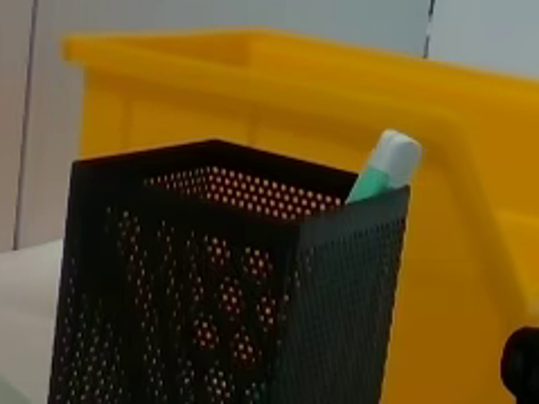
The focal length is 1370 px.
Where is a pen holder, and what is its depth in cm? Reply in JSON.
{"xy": [228, 292], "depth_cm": 35.6}
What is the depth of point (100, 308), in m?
0.375
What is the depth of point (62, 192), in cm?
70.3
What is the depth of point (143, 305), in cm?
36.9
